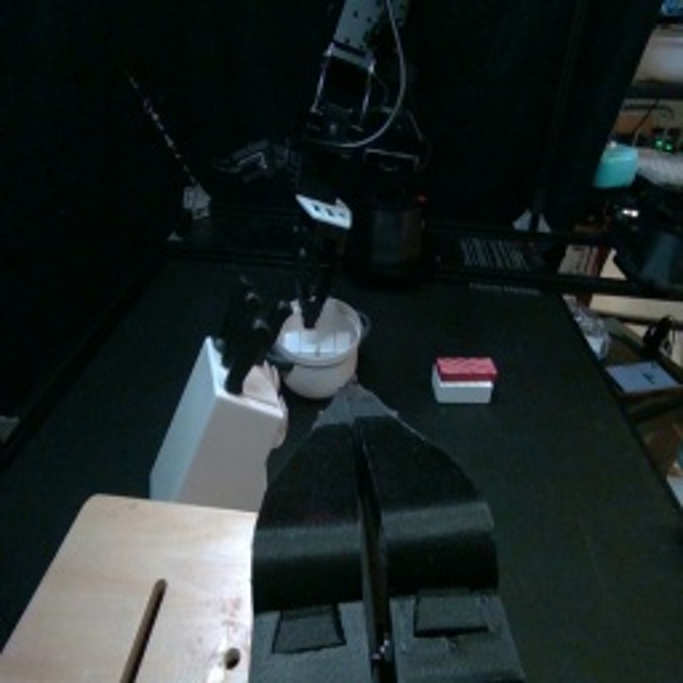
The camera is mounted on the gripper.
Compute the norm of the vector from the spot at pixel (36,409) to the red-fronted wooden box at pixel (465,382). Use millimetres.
552mm.
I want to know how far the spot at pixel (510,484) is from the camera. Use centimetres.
48.0cm.
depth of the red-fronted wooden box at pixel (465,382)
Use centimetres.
55.8cm.
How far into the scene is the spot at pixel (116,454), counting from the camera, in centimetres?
49.5cm.
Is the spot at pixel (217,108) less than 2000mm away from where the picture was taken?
Yep.
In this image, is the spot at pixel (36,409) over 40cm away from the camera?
Yep.
